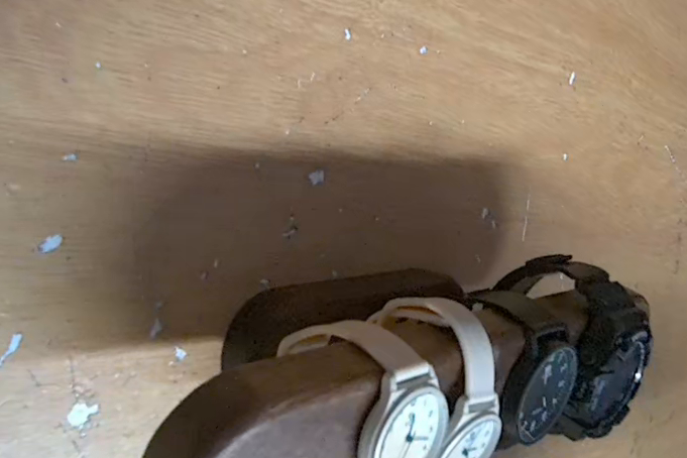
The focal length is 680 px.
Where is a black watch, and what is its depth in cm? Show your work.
Position in the image: (540, 384)
Edges: (515, 292), (548, 429)
Size in the image = sqrt((548 - 515)^2 + (429 - 292)^2) = 141 px
Physical size ≈ 5.3 cm
Distance from the camera = focal length * physical size / size in the image = 680 * 5.3 / 141 = 25.6 cm
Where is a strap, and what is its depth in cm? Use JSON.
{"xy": [371, 338], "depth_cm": 20.5}
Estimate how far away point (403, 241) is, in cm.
32.5
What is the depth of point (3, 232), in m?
0.195
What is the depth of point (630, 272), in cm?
52.5
